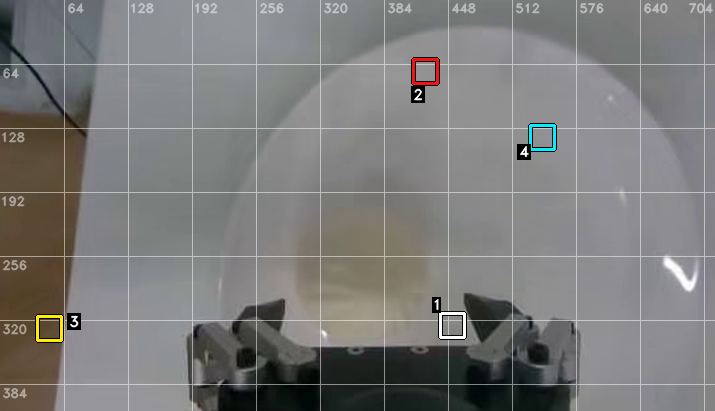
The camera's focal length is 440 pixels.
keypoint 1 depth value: 29.5 centimeters
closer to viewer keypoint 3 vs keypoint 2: keypoint 2
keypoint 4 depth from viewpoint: 28.9 centimeters
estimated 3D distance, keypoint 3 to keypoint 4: 117.8 centimeters
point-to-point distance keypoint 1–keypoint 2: 16.5 centimeters
